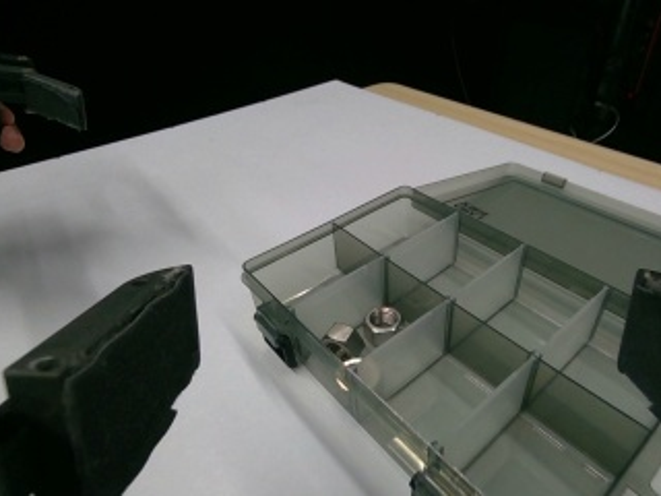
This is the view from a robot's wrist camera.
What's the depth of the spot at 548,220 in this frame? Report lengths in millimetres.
Approximately 323 mm.

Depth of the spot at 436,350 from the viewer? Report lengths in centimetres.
I'd say 23.0 cm.

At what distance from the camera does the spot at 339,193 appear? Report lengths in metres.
Close to 0.394 m.

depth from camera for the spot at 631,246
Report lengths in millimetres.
Roughly 290 mm from the viewpoint.

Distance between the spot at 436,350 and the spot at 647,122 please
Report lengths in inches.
Just about 49.7 in.

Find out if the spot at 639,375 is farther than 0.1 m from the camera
No

